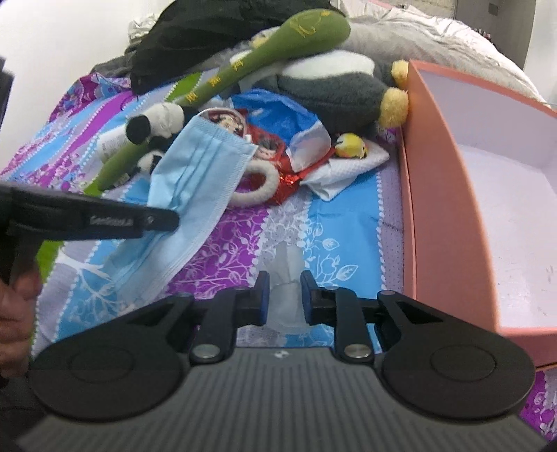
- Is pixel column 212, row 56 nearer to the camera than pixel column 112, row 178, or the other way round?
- pixel column 112, row 178
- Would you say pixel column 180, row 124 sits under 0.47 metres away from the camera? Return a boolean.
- true
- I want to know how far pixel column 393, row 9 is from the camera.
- 0.775 metres
